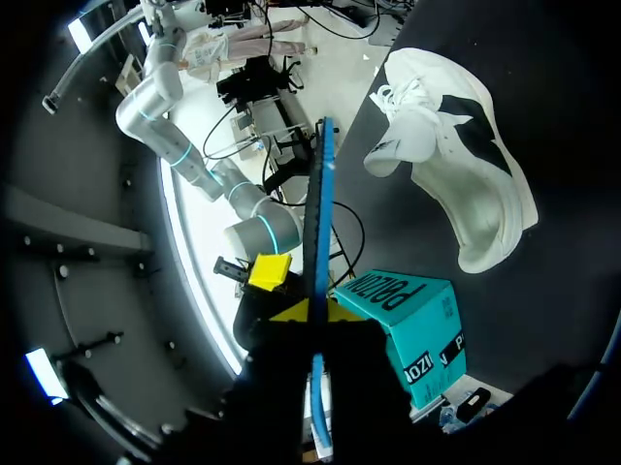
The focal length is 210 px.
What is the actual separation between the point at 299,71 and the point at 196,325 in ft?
13.248

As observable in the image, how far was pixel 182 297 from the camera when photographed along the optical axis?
252.0cm

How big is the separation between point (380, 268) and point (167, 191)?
3.343 m

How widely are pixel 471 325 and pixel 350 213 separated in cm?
52.6

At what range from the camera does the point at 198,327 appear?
2.539m

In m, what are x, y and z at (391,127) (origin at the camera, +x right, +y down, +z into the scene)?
(0.078, -0.102, 0.178)

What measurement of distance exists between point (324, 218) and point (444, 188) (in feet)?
0.546

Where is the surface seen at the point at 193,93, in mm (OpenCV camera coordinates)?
(-2566, -2871, 3079)

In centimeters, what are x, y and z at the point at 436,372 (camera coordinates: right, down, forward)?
(25.4, 30.1, 28.8)

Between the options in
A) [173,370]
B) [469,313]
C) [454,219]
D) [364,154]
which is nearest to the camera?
[454,219]

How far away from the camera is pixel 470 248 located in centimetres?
16.5

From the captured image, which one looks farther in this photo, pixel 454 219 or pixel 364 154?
pixel 364 154

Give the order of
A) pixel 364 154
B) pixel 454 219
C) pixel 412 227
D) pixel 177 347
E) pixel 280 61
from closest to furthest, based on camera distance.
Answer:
pixel 454 219
pixel 412 227
pixel 364 154
pixel 177 347
pixel 280 61

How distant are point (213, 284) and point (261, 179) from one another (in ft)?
6.065

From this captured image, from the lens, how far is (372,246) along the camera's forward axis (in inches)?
25.07

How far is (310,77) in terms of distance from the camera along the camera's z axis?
200.9 cm

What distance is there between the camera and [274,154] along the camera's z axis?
8.895 ft

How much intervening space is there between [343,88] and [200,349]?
400.4 cm

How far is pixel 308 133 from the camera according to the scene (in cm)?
291.3

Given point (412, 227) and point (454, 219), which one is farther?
point (412, 227)

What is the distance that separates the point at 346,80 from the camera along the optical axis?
1469 millimetres

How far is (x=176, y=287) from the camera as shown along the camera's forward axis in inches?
99.14

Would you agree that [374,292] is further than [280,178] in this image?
No
